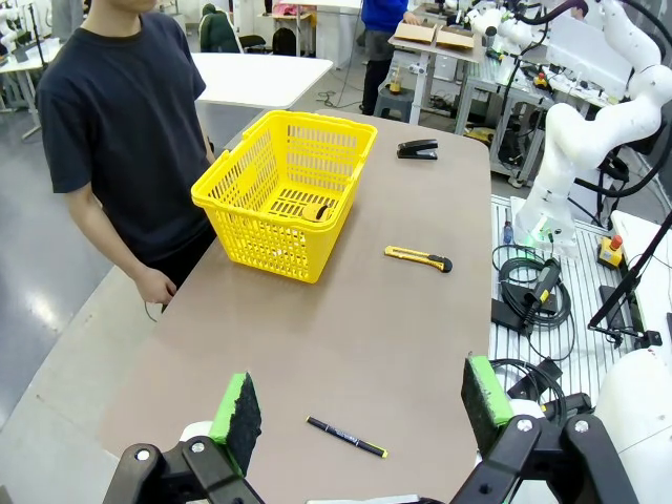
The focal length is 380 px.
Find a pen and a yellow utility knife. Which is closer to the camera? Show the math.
Pen: at (372, 448), depth ≈ 51.4 cm
Yellow utility knife: at (437, 261), depth ≈ 77.1 cm
Comparison: 51.4 < 77.1
Closer: pen
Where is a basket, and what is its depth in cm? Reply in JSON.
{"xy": [297, 160], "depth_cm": 87.7}
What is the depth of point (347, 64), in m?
4.028
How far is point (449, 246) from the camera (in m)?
0.818
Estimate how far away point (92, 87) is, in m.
0.550
